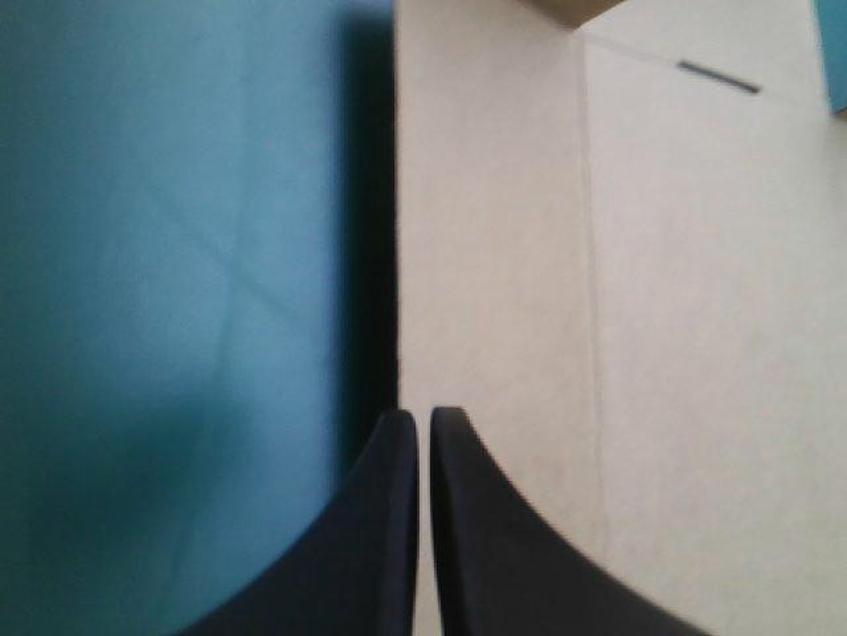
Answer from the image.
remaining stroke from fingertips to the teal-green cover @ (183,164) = 97 mm
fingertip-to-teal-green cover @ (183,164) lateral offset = Left: 71 mm
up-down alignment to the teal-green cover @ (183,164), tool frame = Up: 36 mm
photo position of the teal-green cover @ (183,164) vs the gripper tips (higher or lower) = Higher
